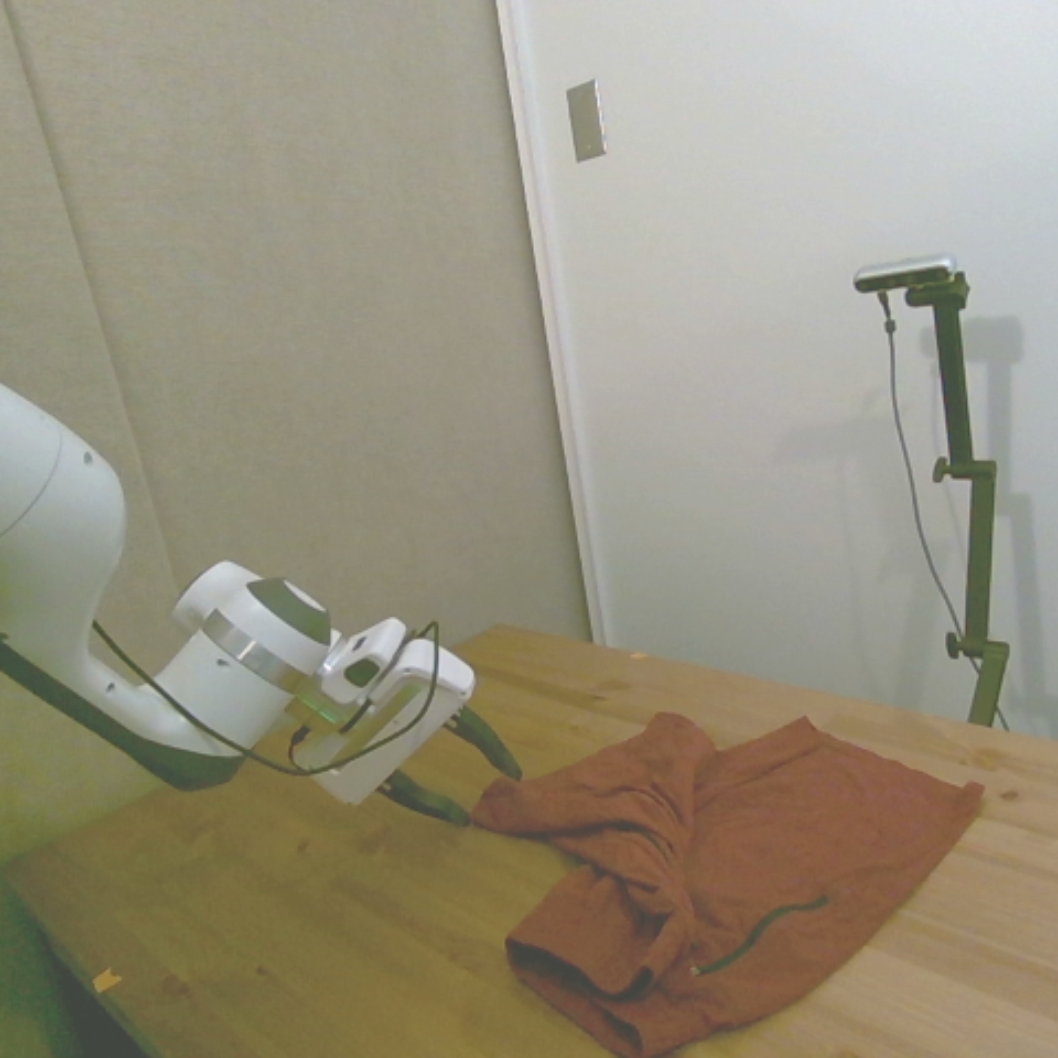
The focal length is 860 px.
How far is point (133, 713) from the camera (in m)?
0.629
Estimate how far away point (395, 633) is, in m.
0.810
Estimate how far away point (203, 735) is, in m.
0.673
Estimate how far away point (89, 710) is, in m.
0.601
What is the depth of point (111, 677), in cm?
61.5
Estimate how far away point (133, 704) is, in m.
0.630
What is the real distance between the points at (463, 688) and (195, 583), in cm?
25.5
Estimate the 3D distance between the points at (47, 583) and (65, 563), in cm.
1.6
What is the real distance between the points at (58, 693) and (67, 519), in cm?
14.1
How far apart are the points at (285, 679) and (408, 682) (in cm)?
13.1
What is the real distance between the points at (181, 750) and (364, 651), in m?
0.172
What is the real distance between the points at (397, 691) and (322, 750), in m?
0.107
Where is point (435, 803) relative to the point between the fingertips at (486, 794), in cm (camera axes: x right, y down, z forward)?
-5.1, 0.8, -0.3
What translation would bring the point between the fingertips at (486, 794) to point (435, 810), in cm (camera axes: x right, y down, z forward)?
-5.1, 1.5, -0.3
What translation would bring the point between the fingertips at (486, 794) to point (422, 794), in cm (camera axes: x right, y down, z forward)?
-6.4, -0.2, -0.7
